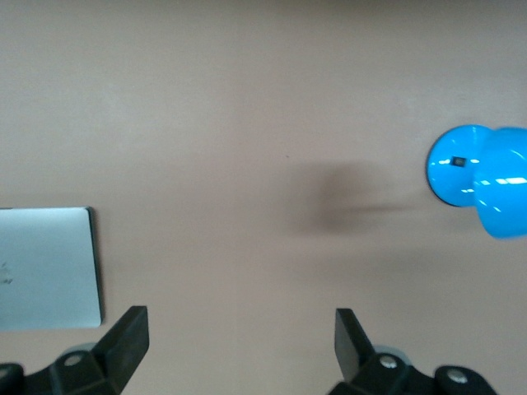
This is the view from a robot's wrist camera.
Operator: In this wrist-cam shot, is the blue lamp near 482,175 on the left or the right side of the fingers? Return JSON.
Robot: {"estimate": "right"}
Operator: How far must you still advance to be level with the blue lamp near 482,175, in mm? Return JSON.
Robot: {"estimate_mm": 160}
